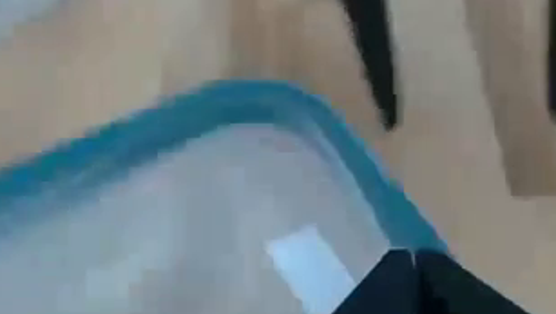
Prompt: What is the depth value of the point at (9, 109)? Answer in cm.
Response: Estimated at 27.0 centimetres.

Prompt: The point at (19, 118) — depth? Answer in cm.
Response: 26.7 centimetres from the camera.

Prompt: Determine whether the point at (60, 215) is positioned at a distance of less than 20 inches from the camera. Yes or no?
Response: Yes.

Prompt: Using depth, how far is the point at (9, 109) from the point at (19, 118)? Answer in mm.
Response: Around 8 millimetres, point to point.

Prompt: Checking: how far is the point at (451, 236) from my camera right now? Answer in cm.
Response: About 21.0 centimetres.

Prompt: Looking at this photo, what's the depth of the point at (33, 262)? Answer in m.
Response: Approximately 0.218 metres.

